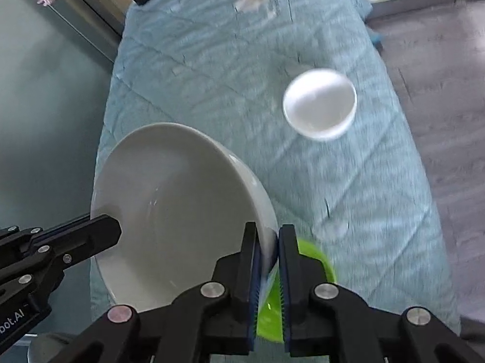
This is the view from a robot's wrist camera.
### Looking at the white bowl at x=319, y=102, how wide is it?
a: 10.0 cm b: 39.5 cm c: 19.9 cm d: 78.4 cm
a

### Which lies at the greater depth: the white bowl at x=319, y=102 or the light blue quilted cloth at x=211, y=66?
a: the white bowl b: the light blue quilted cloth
b

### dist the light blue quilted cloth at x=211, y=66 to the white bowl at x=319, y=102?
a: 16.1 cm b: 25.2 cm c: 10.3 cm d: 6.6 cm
b

